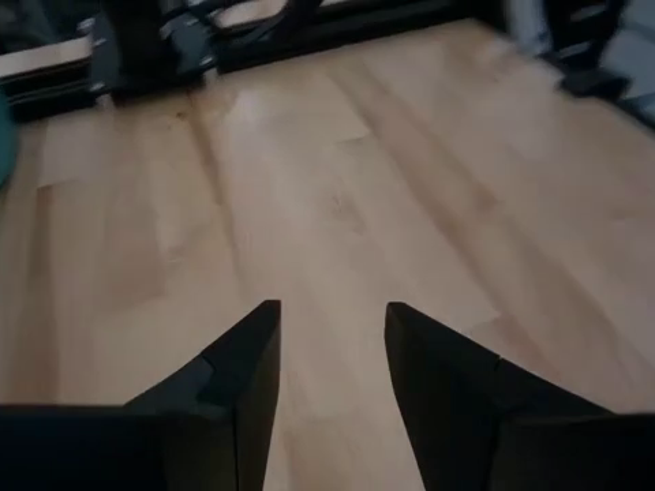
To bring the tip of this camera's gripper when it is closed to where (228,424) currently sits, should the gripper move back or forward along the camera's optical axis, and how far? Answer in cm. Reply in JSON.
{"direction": "back", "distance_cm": 5.5}

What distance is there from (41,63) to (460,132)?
0.468 meters

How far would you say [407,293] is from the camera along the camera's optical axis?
0.264 m

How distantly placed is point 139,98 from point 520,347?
0.405 meters

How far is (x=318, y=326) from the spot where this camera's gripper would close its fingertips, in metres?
0.145

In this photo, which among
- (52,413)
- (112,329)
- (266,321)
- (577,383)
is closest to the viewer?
(52,413)

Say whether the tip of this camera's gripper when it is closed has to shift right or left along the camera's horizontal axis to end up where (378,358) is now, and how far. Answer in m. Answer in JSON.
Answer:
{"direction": "right", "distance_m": 0.024}

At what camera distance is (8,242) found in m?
0.307

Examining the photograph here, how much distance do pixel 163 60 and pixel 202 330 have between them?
30.7 cm

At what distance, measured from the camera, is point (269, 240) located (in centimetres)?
29.8

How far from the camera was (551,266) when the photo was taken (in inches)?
10.80

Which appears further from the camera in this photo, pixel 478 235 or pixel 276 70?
pixel 276 70

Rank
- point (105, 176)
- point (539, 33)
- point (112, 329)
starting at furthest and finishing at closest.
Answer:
point (539, 33)
point (105, 176)
point (112, 329)

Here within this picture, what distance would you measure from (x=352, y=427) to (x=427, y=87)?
0.322 meters

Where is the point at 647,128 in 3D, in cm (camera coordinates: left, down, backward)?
(-25.1, -9.1, -36.0)

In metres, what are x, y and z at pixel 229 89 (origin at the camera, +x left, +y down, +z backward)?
(0.098, -0.156, -0.437)

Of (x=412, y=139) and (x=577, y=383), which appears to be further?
(x=412, y=139)

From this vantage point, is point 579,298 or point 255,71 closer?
point 579,298

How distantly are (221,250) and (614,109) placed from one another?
34.4cm

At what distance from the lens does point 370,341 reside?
0.244 m

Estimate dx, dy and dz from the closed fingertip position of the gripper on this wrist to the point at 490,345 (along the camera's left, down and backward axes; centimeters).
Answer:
(-8.3, 3.4, -13.0)

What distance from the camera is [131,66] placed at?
1.394ft

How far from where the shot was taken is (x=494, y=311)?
0.254 meters

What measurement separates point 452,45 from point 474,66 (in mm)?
48

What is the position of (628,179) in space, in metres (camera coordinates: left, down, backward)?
(-0.211, -0.046, -0.322)

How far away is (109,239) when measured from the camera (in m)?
0.305

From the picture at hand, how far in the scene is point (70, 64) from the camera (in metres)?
0.454
